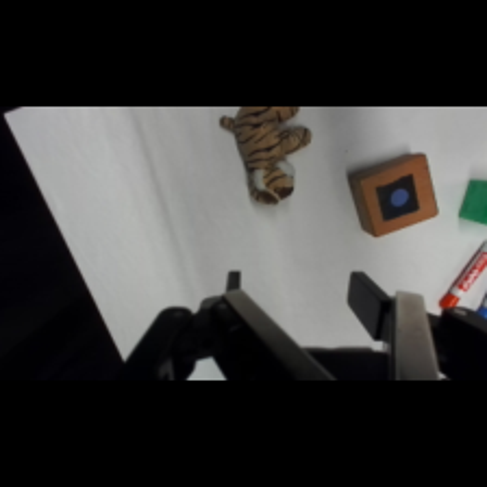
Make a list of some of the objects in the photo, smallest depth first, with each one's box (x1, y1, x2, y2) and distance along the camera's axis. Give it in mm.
1. tiger plush toy: [220, 107, 311, 204]; 317 mm
2. brown wooden block: [350, 154, 439, 237]; 348 mm
3. blue object: [391, 189, 409, 207]; 348 mm
4. red and white marker: [439, 241, 487, 309]; 399 mm

